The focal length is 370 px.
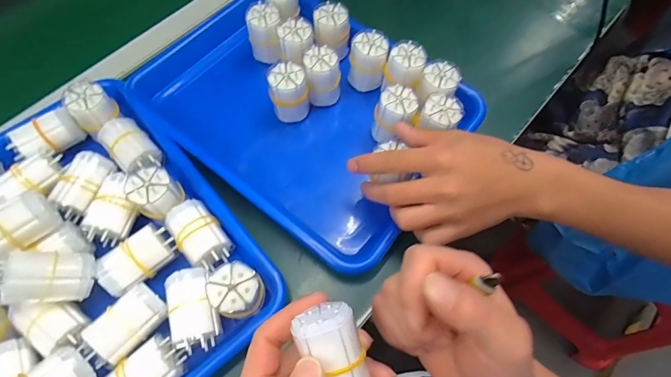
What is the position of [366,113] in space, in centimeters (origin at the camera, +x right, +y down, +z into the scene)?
(3.5, -8.6, 43.2)

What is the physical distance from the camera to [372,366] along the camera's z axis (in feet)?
0.793

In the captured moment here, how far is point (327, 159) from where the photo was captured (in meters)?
0.408

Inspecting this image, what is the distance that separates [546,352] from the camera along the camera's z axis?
102.5 cm

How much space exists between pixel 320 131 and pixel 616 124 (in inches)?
21.76

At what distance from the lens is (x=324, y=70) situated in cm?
37.9

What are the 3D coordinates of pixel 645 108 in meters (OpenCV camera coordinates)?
(0.510, -0.132, 0.617)

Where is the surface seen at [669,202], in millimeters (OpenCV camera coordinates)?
(273, 12, 306)

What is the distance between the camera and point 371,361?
0.797ft

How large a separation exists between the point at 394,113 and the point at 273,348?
22.9 centimetres

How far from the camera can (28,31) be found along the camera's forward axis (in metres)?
0.723

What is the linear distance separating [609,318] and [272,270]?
3.730 feet

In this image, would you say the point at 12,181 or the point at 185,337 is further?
the point at 12,181

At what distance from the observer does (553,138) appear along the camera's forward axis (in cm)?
67.1

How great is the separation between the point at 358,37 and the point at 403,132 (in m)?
0.128

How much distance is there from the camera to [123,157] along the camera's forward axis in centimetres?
36.9

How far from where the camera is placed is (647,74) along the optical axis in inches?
25.23

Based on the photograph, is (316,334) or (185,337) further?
(185,337)

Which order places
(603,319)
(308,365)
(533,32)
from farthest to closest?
(603,319)
(533,32)
(308,365)

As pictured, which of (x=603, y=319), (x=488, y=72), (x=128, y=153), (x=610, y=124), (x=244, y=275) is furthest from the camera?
(x=603, y=319)

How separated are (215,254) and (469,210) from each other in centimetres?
21.9

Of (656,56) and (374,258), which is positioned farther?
(656,56)

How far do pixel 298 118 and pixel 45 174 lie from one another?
25.2cm
